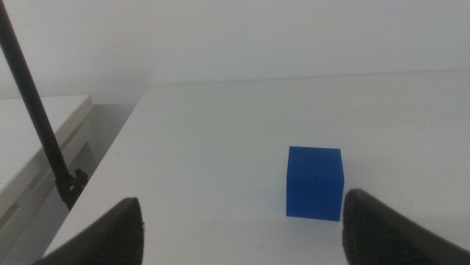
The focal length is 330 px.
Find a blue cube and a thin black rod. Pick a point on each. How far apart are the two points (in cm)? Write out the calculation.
Blue cube: pixel (314, 182), depth ≈ 30.3 cm
Thin black rod: pixel (36, 110), depth ≈ 41.4 cm
Difference in the image plane ≈ 32.6 cm
Depth difference = 41.4 − 30.3 = 11.1 cm
Total distance = √(difference in the image plane² + depth difference²) = √(32.6² + 11.1²) = 34.4 cm
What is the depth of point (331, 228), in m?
0.317
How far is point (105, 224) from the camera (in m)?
0.095
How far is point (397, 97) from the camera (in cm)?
53.5
